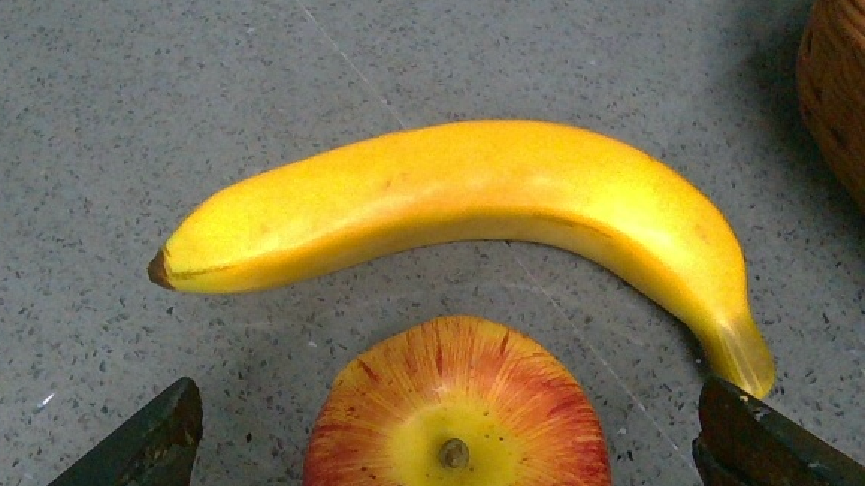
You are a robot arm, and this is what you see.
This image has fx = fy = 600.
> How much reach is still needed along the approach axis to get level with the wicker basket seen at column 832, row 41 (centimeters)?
13.4 cm
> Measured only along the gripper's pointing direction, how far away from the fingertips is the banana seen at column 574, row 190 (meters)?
0.091 m
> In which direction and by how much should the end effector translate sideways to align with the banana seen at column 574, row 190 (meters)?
0.049 m to the right
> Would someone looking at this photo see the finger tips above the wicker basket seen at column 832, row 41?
no
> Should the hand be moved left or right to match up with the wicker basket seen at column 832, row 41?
right
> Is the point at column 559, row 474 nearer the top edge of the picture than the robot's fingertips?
no
